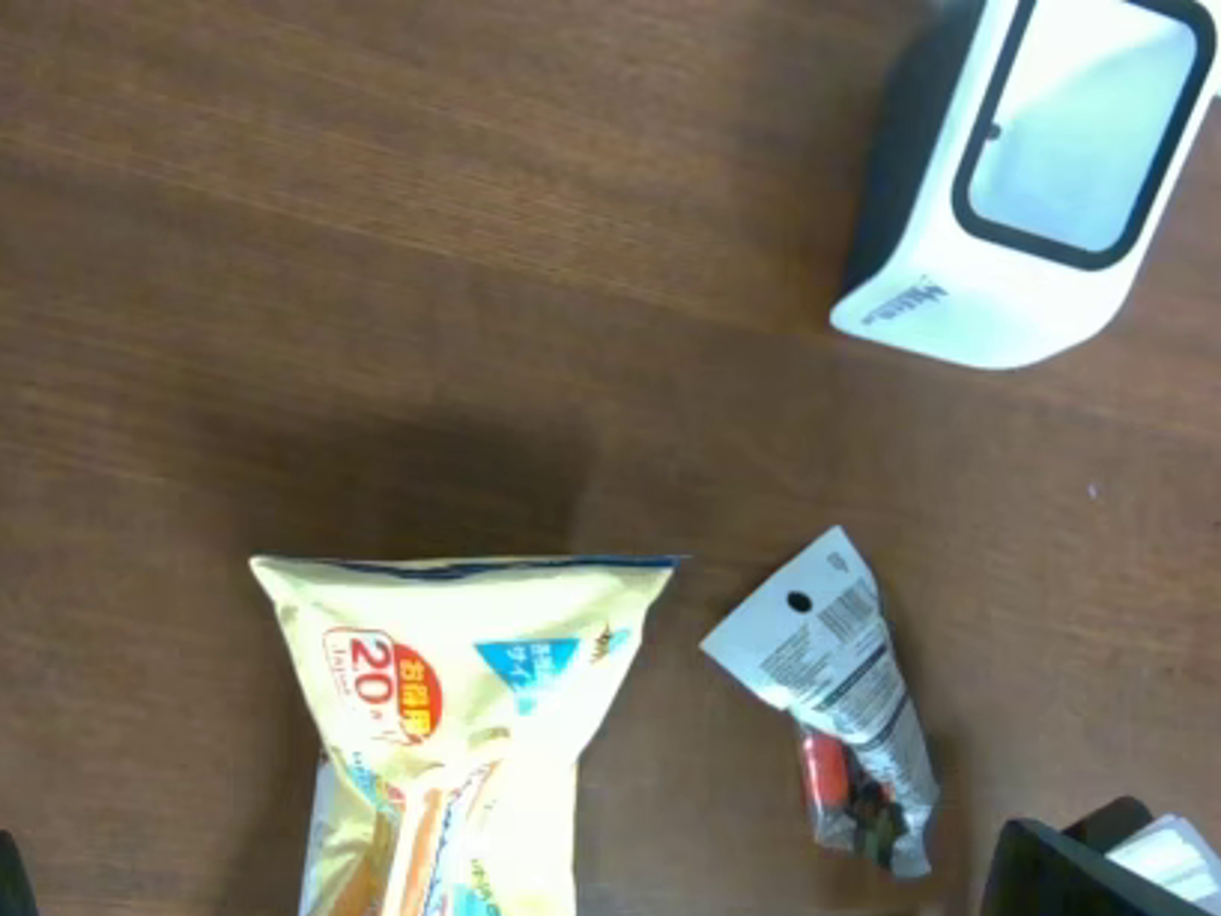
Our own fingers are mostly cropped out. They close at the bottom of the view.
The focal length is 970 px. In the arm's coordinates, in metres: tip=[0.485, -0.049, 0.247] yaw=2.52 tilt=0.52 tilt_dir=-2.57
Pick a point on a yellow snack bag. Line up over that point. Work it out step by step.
Yellow snack bag: at (464, 654)
Where the gripper would land: (378, 672)
Error right in the picture ≈ 0.026 m
Error up in the picture ≈ 0.004 m
Picture right, in the arm's axes = (cos(yaw), sin(yaw)) = (cos(2.52), sin(2.52)) = (-0.813, 0.582)
Picture up, in the arm's axes = (-sin(yaw), cos(yaw)) = (-0.582, -0.813)
Move = error right · picture right + error up · picture up = 0.026 · (-0.813, 0.582) + 0.004 · (-0.582, -0.813) = (-0.023, 0.012) m
Target = tip + move = (0.485, -0.049) + (-0.023, 0.012) = (0.462, -0.037) m
Length of the move = √((-0.023)² + 0.012²) = 0.026 m
Lined up before the move (within 0.02 m)? 0.026 ≥ 0.02, so no
